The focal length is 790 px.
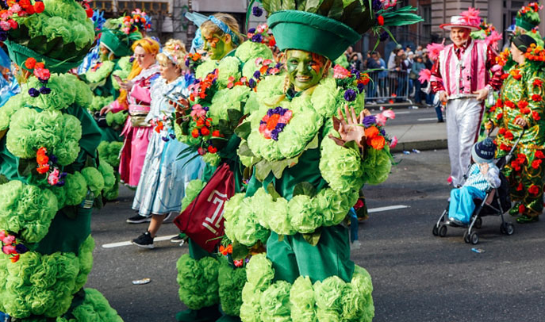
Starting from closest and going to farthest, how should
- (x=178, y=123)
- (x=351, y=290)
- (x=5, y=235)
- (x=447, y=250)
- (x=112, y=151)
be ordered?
(x=351, y=290) → (x=5, y=235) → (x=178, y=123) → (x=447, y=250) → (x=112, y=151)

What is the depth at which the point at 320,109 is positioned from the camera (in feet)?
11.6

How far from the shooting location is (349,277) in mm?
3546

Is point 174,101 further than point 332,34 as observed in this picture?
Yes

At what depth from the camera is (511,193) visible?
28.3ft

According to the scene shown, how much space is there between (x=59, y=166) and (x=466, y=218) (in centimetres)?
467

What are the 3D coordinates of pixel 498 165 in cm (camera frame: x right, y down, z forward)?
(235, 5, 826)

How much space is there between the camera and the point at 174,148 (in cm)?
713

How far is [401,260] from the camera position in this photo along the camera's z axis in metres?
7.08

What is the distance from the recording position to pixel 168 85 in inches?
280

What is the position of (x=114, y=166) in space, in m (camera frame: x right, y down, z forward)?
(-1.97, 0.06, 9.91)

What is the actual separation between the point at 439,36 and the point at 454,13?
3.30 metres

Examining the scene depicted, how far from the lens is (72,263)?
4255 millimetres

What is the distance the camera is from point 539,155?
8.51 m

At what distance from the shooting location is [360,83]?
3650 millimetres

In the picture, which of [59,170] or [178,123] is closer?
[59,170]

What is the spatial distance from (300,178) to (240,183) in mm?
1531

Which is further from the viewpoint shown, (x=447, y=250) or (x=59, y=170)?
(x=447, y=250)

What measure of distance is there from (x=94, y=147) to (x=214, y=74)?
1130mm

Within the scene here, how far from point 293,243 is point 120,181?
6.48 metres

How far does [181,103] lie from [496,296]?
111 inches

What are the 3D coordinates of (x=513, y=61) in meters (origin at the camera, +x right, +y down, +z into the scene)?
(2.73, -1.13, 8.99)

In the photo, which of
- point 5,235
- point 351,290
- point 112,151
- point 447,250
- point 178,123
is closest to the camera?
point 351,290
